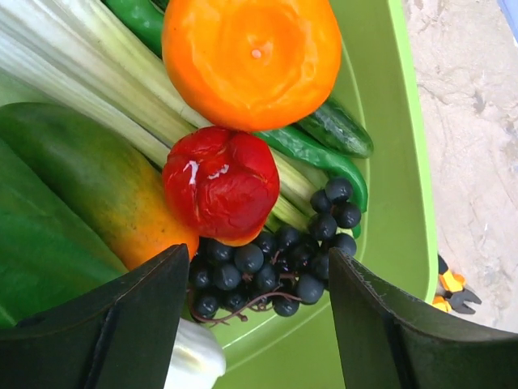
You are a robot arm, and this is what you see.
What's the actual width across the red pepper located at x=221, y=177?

5.6 centimetres or so.

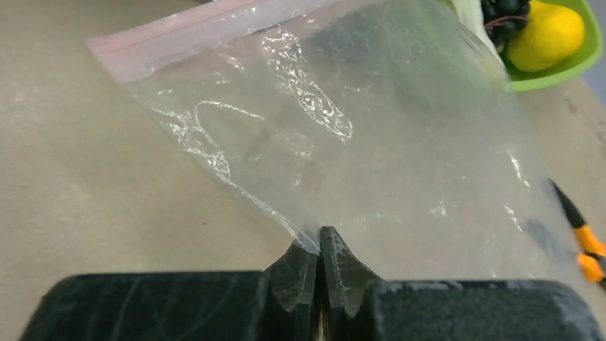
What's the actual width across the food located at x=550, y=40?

5.3 centimetres or so.

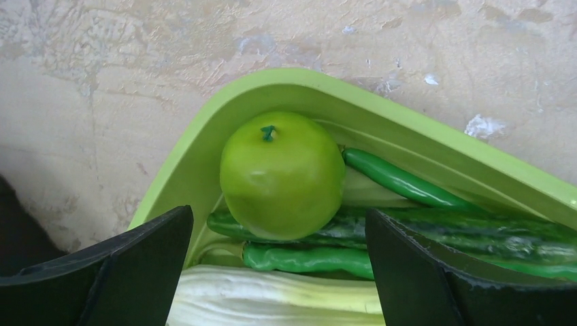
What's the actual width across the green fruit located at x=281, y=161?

7.1 centimetres or so.

